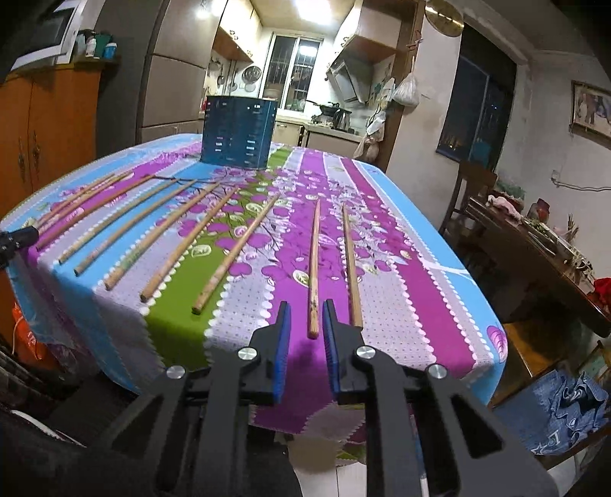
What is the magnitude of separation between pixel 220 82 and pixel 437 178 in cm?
302.0

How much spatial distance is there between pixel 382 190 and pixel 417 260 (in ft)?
0.945

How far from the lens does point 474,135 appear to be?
4.724 ft

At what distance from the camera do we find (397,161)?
58.75 inches

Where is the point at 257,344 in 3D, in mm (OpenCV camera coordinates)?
(-19, 34, 82)

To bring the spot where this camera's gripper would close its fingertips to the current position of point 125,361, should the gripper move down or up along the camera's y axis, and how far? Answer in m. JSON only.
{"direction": "down", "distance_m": 0.060}

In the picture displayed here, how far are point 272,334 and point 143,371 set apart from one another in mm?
158

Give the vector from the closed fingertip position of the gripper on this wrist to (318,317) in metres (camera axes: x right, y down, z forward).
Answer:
(0.007, 0.008, 0.029)

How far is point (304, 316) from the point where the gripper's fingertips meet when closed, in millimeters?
30

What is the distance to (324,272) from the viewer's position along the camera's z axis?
205 mm

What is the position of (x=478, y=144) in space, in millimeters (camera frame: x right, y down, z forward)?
(1513, -955, 1492)

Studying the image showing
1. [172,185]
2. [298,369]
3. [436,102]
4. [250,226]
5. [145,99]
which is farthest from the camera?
[436,102]

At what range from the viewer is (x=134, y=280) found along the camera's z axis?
0.143 meters

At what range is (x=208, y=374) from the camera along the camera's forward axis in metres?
0.065

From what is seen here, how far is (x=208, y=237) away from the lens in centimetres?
21.1

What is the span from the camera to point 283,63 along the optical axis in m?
2.728

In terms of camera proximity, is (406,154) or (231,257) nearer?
(231,257)

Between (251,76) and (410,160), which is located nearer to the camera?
(410,160)

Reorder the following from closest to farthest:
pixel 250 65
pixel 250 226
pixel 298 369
pixel 298 369, pixel 250 226, pixel 250 65

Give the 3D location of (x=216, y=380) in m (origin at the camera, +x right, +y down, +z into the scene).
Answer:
(-0.027, 0.037, 0.058)

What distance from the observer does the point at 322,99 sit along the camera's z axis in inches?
119.26

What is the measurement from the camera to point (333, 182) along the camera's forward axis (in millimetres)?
454

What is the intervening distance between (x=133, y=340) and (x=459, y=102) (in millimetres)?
2146

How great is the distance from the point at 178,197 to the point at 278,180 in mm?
182

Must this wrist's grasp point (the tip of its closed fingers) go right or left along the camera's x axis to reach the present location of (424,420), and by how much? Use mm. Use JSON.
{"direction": "right", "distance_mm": 34}

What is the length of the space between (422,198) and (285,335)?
1.881 m

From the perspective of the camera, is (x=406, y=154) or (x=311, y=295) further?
(x=406, y=154)
